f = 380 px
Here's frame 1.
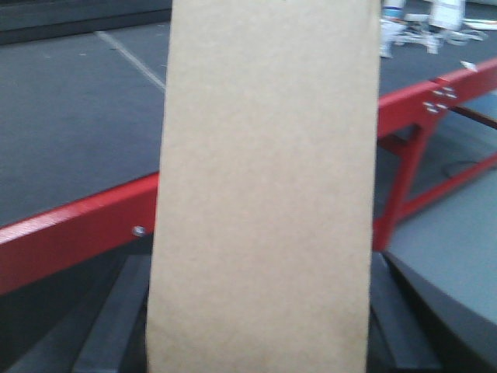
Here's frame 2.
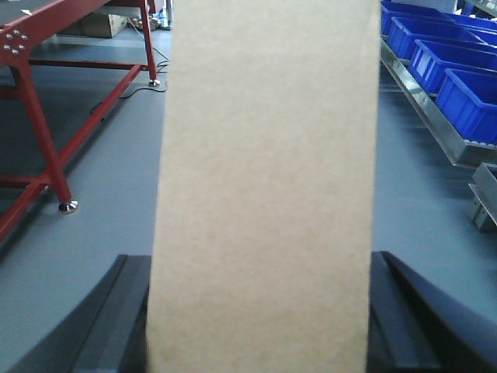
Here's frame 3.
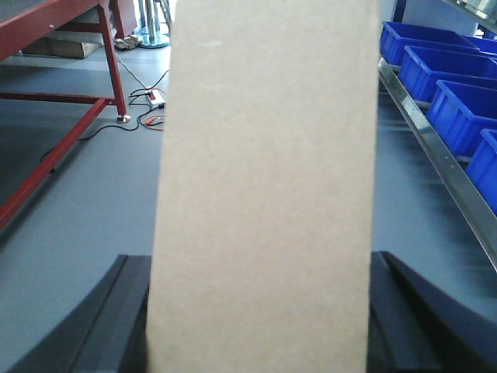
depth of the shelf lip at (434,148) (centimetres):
157.3
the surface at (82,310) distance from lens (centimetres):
8.1
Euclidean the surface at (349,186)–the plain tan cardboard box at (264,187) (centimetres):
1.7
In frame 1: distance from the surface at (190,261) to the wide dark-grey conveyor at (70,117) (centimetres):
82.4
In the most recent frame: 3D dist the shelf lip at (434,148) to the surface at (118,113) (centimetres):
176.0
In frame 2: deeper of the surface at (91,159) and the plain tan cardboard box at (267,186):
surface at (91,159)
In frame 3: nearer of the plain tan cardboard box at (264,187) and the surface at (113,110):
plain tan cardboard box at (264,187)
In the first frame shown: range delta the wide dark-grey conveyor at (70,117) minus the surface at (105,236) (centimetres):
19.9
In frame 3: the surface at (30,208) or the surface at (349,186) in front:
surface at (349,186)
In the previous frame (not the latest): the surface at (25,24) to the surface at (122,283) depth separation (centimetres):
119.9
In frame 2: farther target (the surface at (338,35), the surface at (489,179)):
surface at (489,179)
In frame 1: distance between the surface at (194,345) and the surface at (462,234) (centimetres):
178.9
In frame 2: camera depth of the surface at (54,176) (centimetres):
155.7
